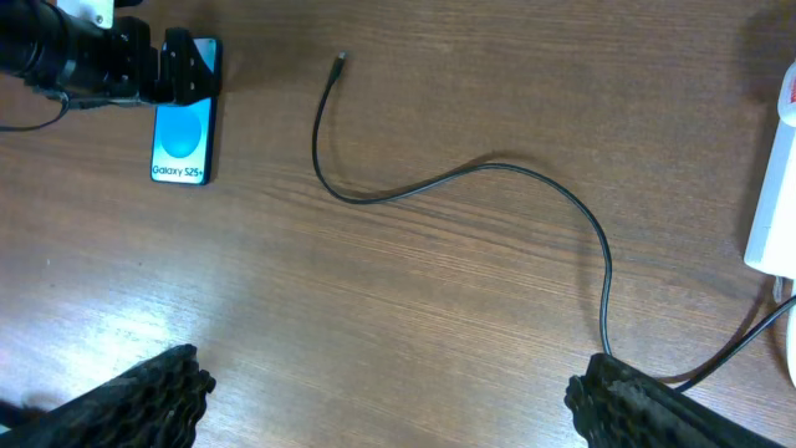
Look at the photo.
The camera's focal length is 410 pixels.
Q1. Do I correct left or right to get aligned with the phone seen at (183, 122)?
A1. left

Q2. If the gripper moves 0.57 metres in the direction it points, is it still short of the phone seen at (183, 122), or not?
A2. no

